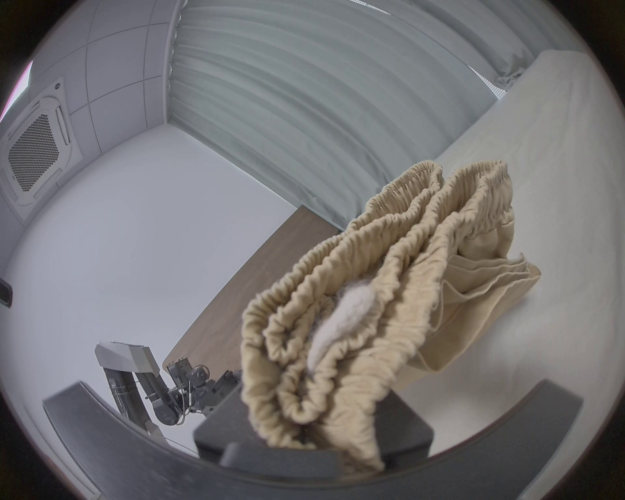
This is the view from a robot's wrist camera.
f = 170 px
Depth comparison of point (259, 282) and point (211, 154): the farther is point (211, 154).
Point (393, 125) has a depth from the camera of 29.8 in.
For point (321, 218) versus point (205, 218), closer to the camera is point (205, 218).
